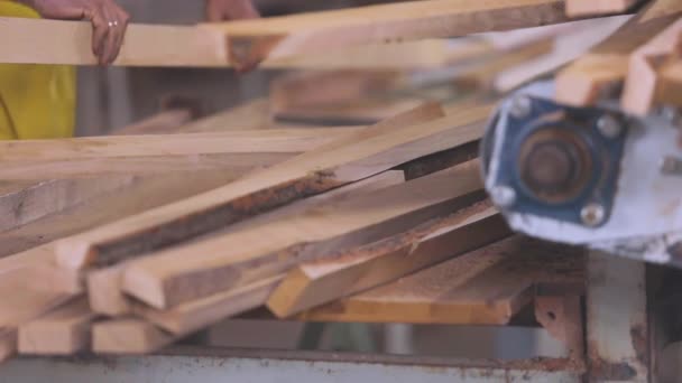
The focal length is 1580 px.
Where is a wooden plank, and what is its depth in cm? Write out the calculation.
Location: (273, 186)
Endpoints: (61, 260), (488, 109)
Span in the image = √((488 − 61)² + (260 − 109)²) = 453 px
Real span ≈ 50.0 cm
Depth = focal length × real span / span in the image = 1580 × 50.0 / 453 = 174.4 cm
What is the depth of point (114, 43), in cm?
212.0
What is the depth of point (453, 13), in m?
1.770
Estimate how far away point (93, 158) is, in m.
1.913
